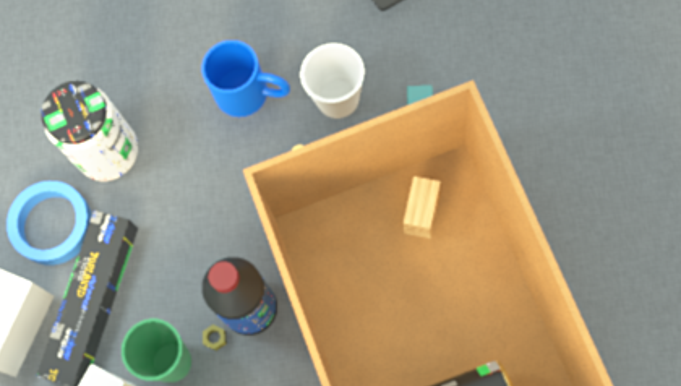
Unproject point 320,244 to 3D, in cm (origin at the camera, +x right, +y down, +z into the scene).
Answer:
(-2.4, 6.1, 123.7)

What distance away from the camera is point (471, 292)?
1202 millimetres

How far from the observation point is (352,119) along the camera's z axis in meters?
1.286

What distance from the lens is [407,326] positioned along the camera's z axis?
47.10 inches

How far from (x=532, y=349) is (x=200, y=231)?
0.418 m

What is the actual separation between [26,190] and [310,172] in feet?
1.225

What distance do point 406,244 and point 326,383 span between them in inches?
10.31

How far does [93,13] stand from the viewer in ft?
4.478

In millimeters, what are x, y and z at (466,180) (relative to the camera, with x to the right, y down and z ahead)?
(149, -14, 1245)

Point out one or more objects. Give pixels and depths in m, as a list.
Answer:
- bottle (239, 295): 1.089 m
- box (88, 299): 1.202 m

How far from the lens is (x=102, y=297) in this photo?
1.202m

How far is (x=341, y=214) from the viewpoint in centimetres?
124.5

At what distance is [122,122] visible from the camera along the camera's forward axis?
4.045 ft

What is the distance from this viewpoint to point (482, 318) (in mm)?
1192
